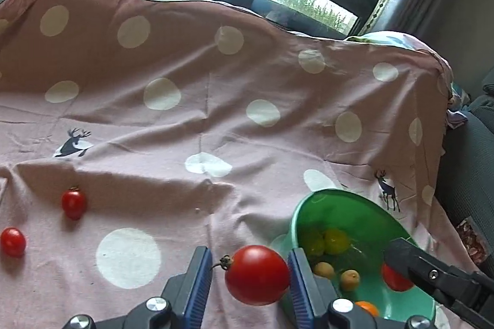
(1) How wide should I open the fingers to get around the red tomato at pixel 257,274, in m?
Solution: Roughly 0.028 m.
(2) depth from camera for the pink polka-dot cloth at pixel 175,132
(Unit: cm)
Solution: Depth: 38.1 cm.
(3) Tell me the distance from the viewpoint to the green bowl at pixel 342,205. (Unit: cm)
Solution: Its depth is about 33.1 cm.
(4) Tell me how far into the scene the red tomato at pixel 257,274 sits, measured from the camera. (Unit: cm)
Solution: It's 10.4 cm away.
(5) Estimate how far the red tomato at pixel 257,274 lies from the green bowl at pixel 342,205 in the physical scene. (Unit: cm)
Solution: That's roughly 25.4 cm.
